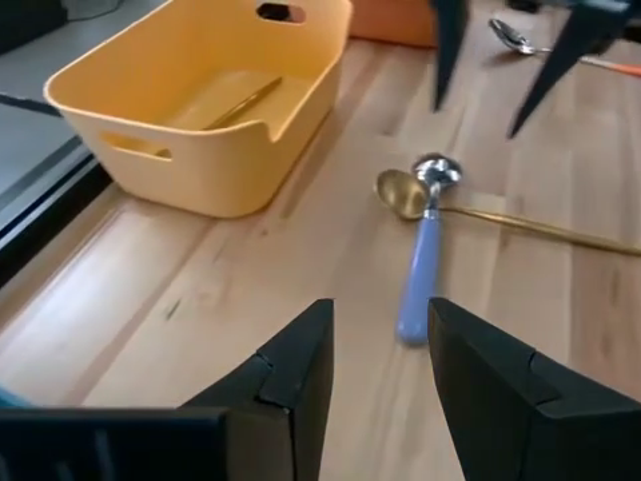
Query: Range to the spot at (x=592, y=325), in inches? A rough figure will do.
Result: 9 in
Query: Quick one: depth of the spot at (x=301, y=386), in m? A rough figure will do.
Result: 0.06 m
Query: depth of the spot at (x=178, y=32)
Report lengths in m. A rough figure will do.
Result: 0.36 m
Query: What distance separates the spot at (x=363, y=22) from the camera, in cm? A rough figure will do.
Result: 44 cm
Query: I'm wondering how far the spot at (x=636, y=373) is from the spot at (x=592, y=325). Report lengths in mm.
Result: 30 mm
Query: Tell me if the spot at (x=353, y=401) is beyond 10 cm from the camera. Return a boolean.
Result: true
